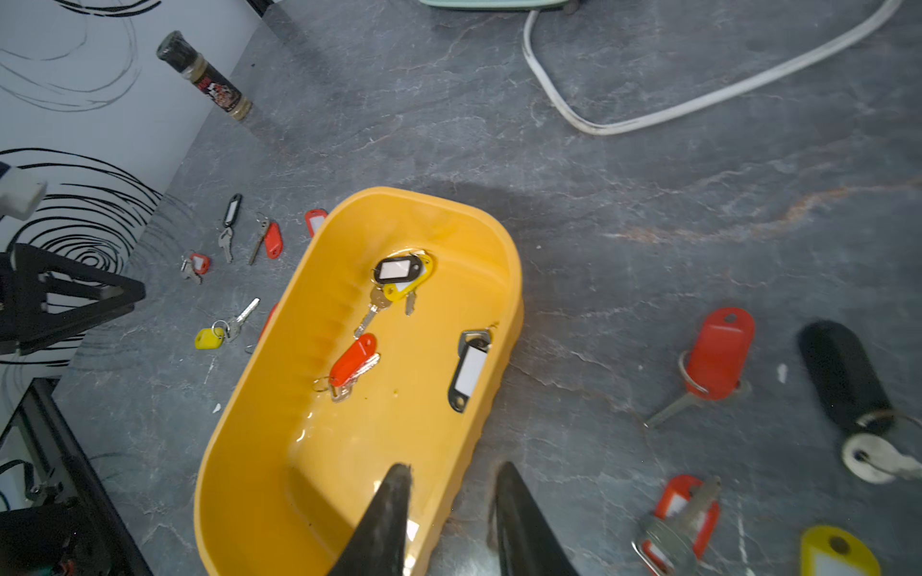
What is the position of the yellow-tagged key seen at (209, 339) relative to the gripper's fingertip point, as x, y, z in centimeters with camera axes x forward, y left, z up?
[26.4, 27.0, -0.4]
